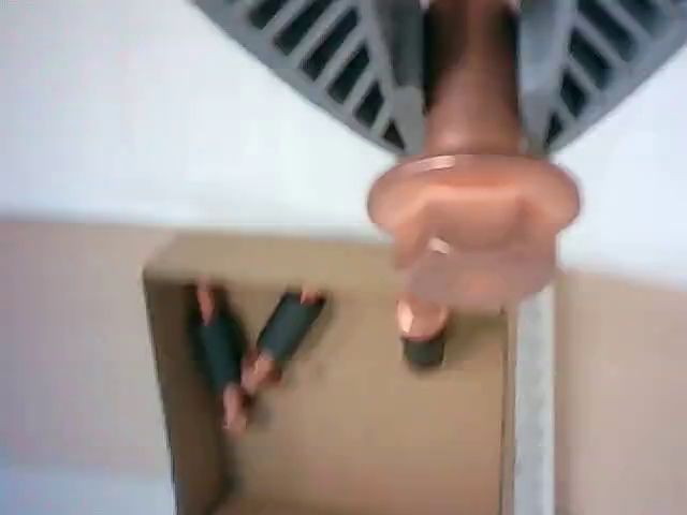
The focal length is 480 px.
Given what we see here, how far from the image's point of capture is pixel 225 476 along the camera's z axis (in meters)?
0.338

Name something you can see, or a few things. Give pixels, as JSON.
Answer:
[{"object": "cardboard box", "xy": [354, 440]}, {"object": "copper bolt", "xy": [472, 205]}]
